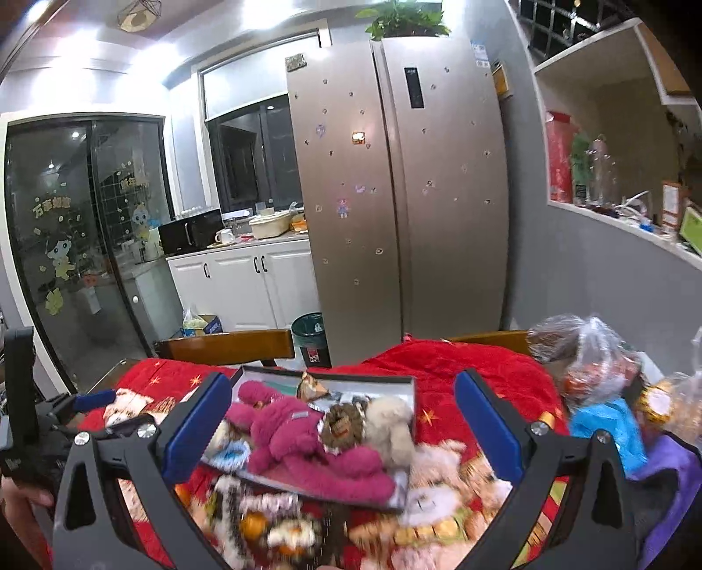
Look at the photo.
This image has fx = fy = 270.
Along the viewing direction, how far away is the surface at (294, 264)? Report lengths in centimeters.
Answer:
About 169.3 cm.
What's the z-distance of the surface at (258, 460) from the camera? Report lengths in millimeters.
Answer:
Looks like 287 mm.
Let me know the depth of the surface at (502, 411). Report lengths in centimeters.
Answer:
Depth: 7.2 cm.
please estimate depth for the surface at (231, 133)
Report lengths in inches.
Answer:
73.1 in from the camera.
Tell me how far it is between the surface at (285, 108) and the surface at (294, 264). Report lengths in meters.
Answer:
Approximately 1.239 m.
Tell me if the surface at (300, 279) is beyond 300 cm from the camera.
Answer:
no
